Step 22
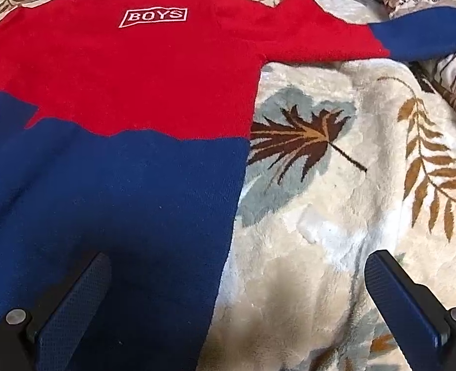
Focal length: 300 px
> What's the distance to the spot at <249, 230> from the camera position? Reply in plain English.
I'd say 0.18 m.
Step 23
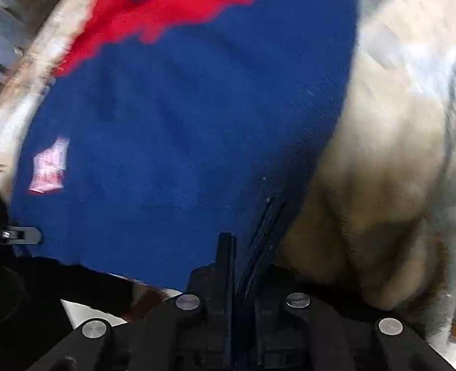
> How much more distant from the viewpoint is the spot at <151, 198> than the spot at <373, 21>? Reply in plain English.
by 0.05 m
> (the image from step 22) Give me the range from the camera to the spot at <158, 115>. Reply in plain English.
Maybe 0.22 m.
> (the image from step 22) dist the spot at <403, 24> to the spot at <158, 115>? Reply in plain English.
Roughly 0.33 m in a straight line.
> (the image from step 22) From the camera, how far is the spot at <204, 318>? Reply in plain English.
That's 0.15 m.
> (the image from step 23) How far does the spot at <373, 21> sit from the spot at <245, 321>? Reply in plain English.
I'd say 0.14 m.
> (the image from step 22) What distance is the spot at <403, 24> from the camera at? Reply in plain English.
0.31 m, roughly.
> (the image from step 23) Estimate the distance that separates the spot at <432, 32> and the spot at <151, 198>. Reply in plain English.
0.16 m or so.
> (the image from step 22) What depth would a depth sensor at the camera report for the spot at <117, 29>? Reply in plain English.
Looks like 0.31 m.
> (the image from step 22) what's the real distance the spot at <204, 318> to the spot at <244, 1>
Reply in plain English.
It's about 0.37 m.
